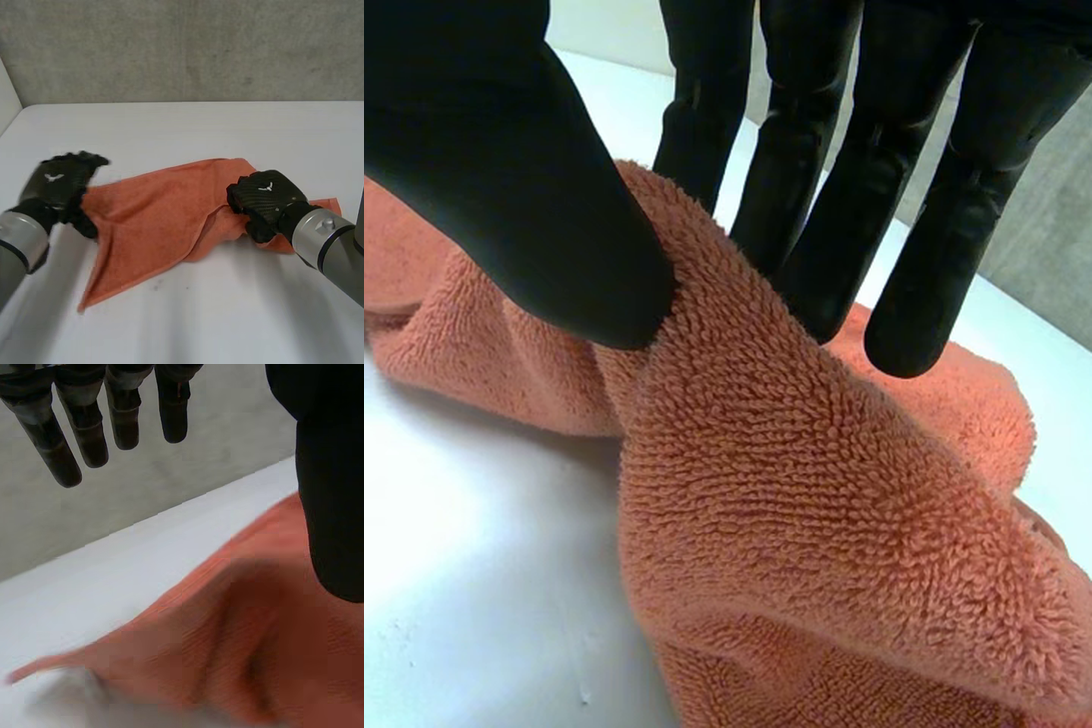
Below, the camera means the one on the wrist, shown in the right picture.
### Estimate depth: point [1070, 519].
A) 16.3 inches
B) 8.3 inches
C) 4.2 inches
A)

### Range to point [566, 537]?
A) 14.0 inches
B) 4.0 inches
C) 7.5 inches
C)

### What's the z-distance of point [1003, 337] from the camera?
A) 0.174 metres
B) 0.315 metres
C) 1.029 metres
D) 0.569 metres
D)

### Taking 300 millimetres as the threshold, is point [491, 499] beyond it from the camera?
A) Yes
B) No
B)

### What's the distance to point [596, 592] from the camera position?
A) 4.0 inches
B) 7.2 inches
B)

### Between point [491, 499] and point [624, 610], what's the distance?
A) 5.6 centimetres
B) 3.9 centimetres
A)

